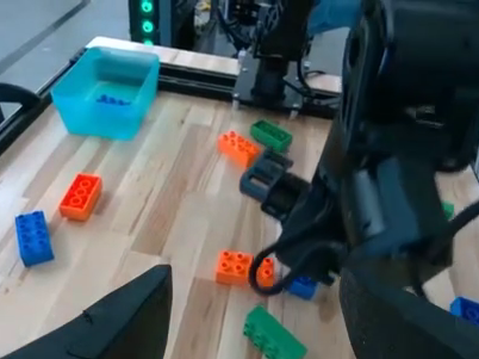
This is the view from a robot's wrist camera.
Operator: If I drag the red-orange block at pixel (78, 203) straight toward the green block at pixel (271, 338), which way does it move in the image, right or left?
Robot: Right
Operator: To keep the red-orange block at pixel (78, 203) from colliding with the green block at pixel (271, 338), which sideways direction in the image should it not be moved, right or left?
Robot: Right
